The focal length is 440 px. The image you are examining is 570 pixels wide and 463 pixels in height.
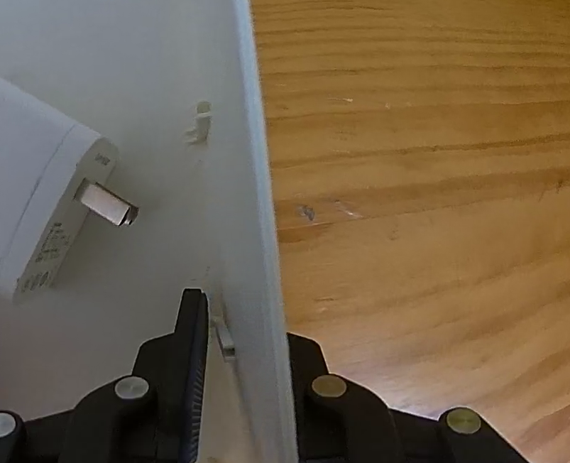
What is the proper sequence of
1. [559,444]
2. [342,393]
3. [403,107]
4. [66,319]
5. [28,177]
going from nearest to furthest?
1. [342,393]
2. [28,177]
3. [66,319]
4. [403,107]
5. [559,444]

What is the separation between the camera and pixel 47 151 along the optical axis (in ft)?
0.43

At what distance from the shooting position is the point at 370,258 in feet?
0.64

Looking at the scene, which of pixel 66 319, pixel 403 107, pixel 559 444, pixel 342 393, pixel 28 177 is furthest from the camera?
pixel 559 444

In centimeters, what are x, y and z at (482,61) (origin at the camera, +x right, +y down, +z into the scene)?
(10.9, -8.7, 20.6)

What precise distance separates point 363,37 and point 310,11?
0.03 m

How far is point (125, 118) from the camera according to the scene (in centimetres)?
17.0

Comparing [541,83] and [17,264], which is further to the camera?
[541,83]

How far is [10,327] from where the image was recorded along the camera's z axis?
0.16 meters

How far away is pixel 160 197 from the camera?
0.17 meters

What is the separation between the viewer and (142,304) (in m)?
0.17

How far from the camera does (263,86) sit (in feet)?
0.60

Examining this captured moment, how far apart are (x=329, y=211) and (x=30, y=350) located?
148mm

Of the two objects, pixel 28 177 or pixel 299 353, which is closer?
pixel 299 353

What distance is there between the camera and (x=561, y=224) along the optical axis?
0.22 meters

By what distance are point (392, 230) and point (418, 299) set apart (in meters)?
0.04

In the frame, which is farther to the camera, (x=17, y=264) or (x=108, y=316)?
(x=108, y=316)

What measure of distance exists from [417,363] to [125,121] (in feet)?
0.58

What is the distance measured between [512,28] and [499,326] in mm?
166

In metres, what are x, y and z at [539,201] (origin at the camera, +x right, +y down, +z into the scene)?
(0.143, -0.013, 0.215)

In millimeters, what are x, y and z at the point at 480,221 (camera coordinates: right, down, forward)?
(100, -3, 207)

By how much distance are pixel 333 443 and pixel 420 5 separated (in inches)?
8.18

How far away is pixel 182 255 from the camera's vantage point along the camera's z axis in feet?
0.58
